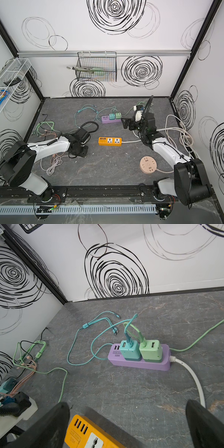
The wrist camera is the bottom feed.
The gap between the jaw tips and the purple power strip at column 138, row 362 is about 8.0 inches.
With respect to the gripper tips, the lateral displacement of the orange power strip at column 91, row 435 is 2.6 inches to the left.
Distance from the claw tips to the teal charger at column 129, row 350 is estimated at 6.8 inches.
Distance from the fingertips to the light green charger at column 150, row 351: 6.4 inches.
